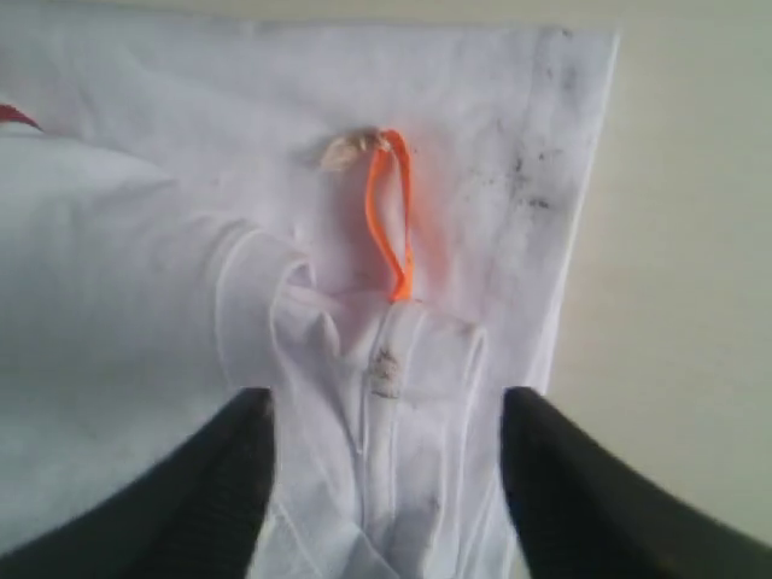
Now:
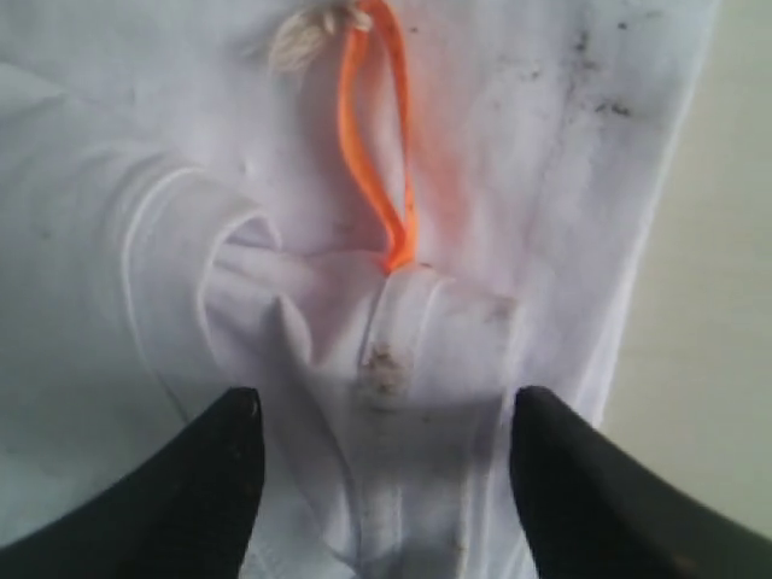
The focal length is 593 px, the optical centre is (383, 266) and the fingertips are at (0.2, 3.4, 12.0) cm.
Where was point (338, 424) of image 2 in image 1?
[351, 409]
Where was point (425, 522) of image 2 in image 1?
[413, 487]
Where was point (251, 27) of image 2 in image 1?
[309, 143]
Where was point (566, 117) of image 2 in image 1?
[511, 207]
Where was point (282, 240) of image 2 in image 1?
[317, 282]
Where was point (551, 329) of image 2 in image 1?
[504, 345]
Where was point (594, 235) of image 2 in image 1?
[530, 282]
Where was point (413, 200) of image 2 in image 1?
[411, 257]
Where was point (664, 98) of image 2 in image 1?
[568, 198]
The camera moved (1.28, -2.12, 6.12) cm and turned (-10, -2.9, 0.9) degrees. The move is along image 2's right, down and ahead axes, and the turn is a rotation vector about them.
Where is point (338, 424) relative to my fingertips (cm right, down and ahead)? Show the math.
Match in image 1: (351, 409)
Lens distortion: small
Without the rotation = (351, 409) rotated by (10, 2.9, -0.9) degrees = (383, 303)
Parallax in y = 303 - 424 = -121 px
Pixels from centre = 303 - 266 = 37 px
Depth = (focal length * move down - pixels from centre * move ahead) / parallax = (593 * (-2.12) - 37 * 6.12) / (-121) = (-1257.16 - 226.44) / (-121) = -1483.6 / (-121) = 12.3 cm
Right of the camera = (x - centre x) * depth / focal length = (338 - 383) * 12.3 / 593 = -0.9 cm
Down from the camera = (y - centre y) * depth / focal length = (424 - 266) * 12.3 / 593 = 3.3 cm
From the fingertips = (right, down, depth) - fingertips = (-0.9, 3.3, 12.3) - (0.2, 3.4, 12.0) = (-1.1, -0.1, 0.3) cm
Would closing now pinch that exact spot? yes
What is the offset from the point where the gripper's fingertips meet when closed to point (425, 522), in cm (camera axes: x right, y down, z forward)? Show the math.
Match in image 1: (413, 487)
Lens distortion: small
Without the rotation = (413, 487) rotated by (10, 2.9, -0.9) degrees = (444, 375)
Parallax in y = 375 - 522 = -147 px
Pixels from centre = 375 - 266 = 109 px
Depth = (focal length * move down - pixels from centre * move ahead) / parallax = (593 * (-2.12) - 109 * 6.12) / (-147) = (-1257.16 - 667.08) / (-147) = -1924.24 / (-147) = 13.1 cm
Right of the camera = (x - centre x) * depth / focal length = (425 - 383) * 13.1 / 593 = 0.9 cm
Down from the camera = (y - centre y) * depth / focal length = (522 - 266) * 13.1 / 593 = 5.7 cm
From the fingertips = (right, down, depth) - fingertips = (0.9, 5.7, 13.1) - (0.2, 3.4, 12.0) = (0.7, 2.3, 1.1) cm
Would closing now pinch that exact spot? no
